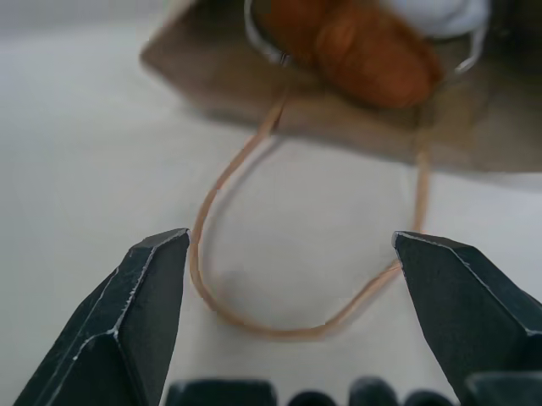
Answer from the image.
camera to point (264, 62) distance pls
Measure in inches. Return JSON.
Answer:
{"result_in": 7.0}
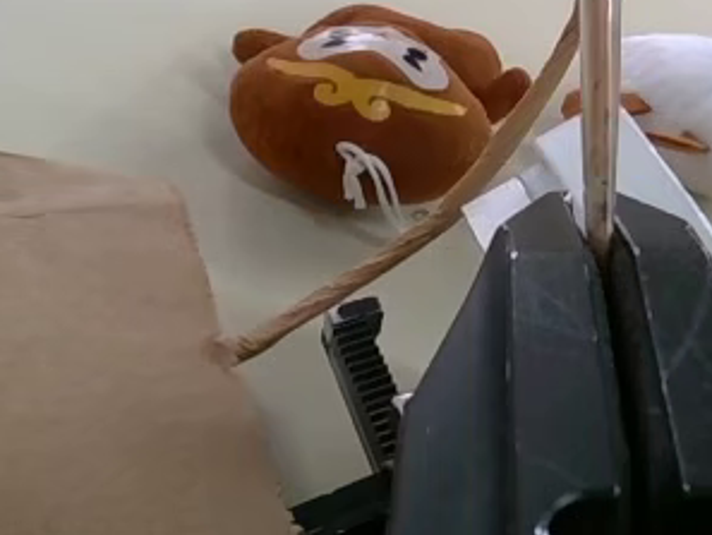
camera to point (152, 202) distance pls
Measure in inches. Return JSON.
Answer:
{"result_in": 7.4}
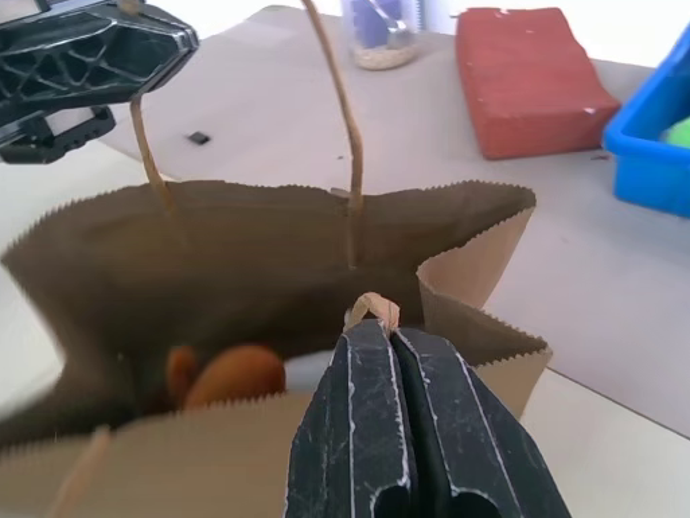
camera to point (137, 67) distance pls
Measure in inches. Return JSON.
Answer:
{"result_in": 5.7}
